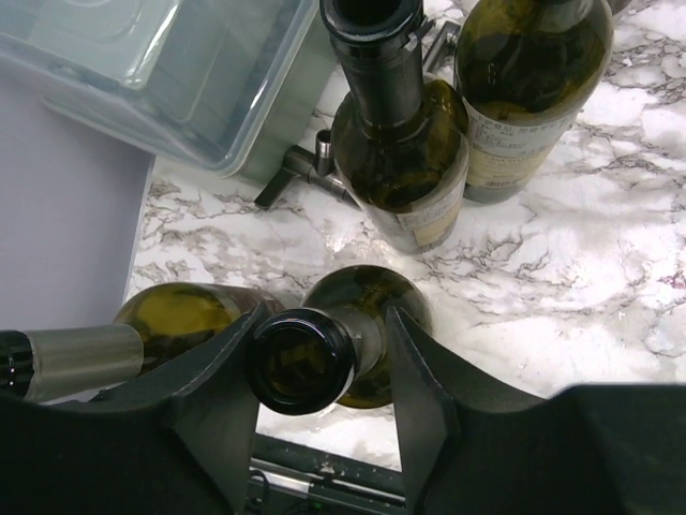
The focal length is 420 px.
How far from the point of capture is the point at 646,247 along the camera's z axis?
1.164 feet

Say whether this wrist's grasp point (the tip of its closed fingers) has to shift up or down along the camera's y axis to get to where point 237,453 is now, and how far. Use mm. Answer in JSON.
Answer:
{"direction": "down", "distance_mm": 28}

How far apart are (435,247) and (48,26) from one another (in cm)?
31.6

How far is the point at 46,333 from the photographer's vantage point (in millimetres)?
156

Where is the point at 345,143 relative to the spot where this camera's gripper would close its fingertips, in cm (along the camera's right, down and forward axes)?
(0.6, -7.7, 5.5)

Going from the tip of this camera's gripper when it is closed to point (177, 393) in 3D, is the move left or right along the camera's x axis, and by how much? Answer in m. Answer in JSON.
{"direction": "left", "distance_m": 0.023}

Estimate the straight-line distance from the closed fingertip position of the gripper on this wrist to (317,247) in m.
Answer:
0.271

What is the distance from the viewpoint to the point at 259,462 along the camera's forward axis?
0.408 m

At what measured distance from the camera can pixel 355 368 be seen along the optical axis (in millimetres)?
117

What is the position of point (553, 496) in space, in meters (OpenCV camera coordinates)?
(0.019, 0.022, 0.039)

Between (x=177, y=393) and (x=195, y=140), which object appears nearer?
(x=177, y=393)

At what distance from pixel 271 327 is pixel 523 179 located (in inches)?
10.61

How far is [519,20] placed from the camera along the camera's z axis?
178mm

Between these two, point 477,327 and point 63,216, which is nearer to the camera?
point 477,327

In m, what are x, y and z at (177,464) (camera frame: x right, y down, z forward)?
(-0.027, 0.032, 0.067)

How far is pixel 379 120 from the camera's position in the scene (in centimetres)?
16.8

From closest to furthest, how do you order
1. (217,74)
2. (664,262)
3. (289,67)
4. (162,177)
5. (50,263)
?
(217,74)
(289,67)
(664,262)
(50,263)
(162,177)

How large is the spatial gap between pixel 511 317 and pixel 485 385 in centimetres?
31.9

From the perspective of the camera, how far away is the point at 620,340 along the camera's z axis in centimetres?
35.2

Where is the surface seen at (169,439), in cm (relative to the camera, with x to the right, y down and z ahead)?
(-2.7, 2.7, 6.4)

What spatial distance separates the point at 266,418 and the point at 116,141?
336 millimetres

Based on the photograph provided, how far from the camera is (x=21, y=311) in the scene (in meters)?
0.381

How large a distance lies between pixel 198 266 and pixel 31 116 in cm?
19.5

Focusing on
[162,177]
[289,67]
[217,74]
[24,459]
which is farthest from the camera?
[162,177]

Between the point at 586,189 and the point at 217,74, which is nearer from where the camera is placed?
the point at 217,74

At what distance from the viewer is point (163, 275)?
1.483 feet

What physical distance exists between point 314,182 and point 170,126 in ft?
0.526
